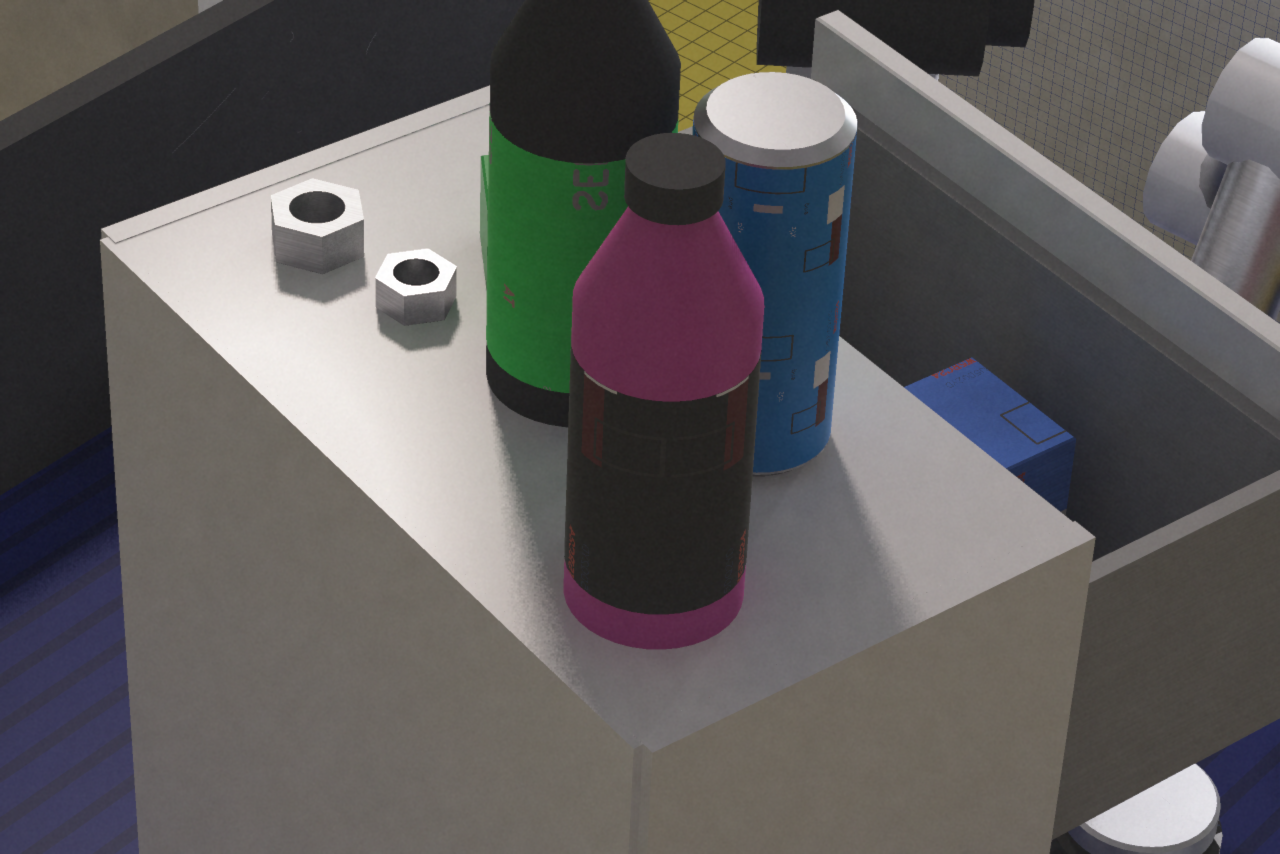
Width-wise, the nut seen at (416, 287) comes in at 0.03 m.
The true width of the bottle seen at (662, 408) is 0.06 m.
From the nut seen at (416, 287) to the can seen at (788, 243) it is 0.17 m.
